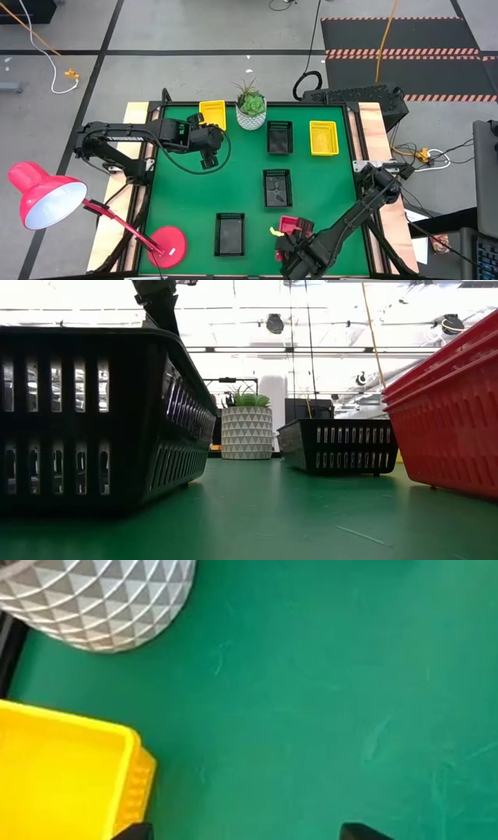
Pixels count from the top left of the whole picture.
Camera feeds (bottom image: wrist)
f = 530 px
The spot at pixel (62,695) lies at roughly 38.5 cm from the camera.
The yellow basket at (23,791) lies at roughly 36.4 cm from the camera.
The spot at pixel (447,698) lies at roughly 31.0 cm from the camera.
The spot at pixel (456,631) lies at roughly 31.8 cm from the camera.
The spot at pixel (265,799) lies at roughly 32.5 cm from the camera.
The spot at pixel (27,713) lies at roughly 30.7 cm from the camera.
